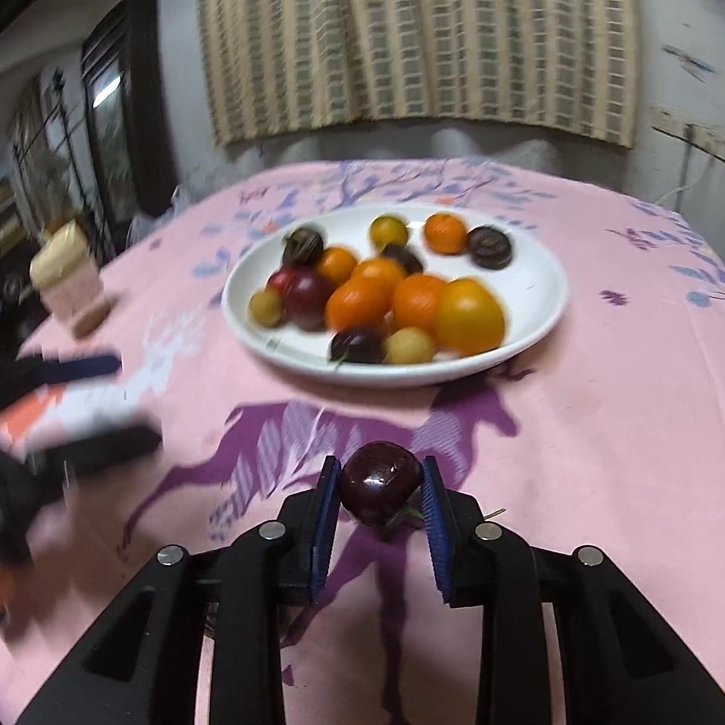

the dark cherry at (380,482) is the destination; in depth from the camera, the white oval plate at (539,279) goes closer
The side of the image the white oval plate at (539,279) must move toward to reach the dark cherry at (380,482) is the left.
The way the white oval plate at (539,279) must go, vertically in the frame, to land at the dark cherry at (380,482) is down.
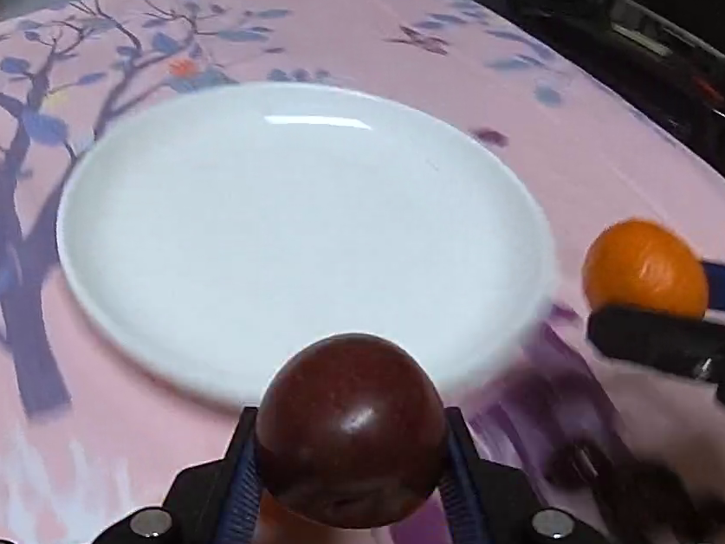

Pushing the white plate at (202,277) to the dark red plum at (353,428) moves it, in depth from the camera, closer
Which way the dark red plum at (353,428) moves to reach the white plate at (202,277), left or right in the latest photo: left.
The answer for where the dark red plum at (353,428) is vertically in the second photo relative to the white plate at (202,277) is down.
